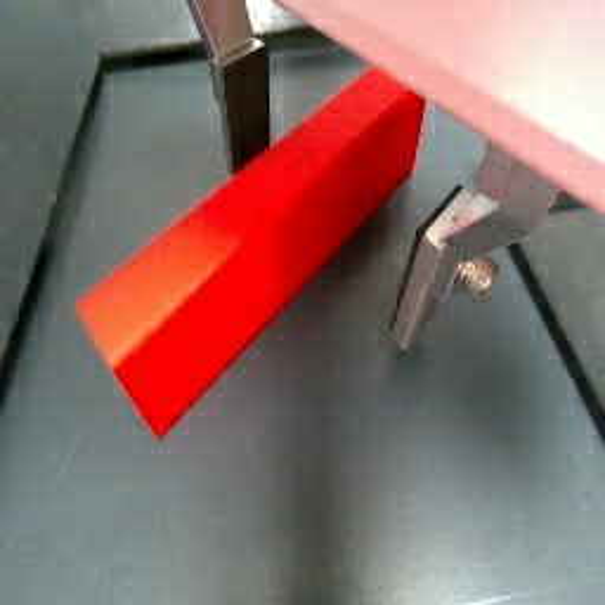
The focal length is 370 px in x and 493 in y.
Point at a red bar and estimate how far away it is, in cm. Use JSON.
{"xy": [180, 313], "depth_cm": 10.8}
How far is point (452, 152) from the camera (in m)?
0.192
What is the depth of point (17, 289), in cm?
14.8
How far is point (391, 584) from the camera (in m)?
0.104
